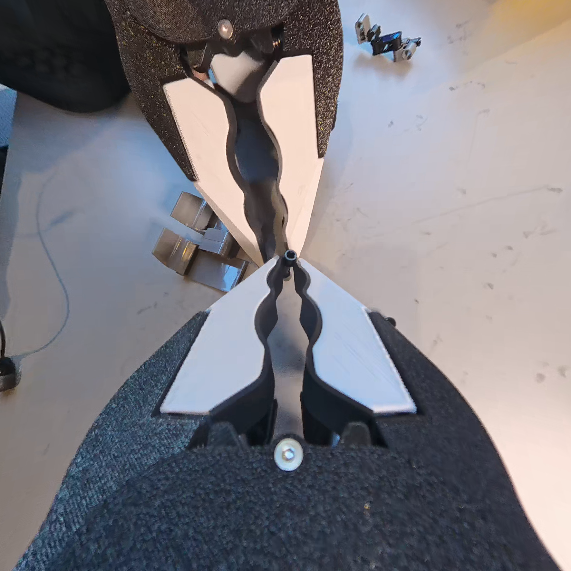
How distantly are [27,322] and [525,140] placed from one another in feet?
1.201

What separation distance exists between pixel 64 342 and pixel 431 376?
0.736 feet

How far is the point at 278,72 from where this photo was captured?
4.48 inches

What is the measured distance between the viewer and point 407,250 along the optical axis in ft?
0.537

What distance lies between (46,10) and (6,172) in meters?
0.127

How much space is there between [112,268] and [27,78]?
19.2 cm

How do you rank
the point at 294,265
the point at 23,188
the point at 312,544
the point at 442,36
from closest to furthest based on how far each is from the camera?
1. the point at 312,544
2. the point at 294,265
3. the point at 442,36
4. the point at 23,188

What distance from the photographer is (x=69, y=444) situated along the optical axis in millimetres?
167

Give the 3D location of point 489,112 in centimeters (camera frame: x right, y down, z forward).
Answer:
(14.2, -11.9, 17.6)

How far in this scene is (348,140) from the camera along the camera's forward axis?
0.187m

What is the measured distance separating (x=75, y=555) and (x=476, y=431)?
0.078 m

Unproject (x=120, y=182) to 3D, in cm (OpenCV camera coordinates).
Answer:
(-13.0, -8.2, 20.9)

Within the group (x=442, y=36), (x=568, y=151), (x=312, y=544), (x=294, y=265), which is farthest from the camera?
(x=442, y=36)

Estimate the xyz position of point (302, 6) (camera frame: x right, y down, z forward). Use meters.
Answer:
(0.007, -0.111, 0.104)

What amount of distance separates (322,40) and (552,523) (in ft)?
0.813

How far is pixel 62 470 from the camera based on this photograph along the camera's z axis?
0.537 ft

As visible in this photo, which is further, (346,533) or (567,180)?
(567,180)

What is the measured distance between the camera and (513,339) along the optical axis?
143mm

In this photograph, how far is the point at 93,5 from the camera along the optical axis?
195 mm

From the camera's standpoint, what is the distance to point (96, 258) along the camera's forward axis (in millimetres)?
196

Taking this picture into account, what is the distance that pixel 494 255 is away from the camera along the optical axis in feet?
0.509

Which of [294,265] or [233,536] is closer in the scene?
[233,536]

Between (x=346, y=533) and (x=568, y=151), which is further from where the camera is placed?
(x=568, y=151)
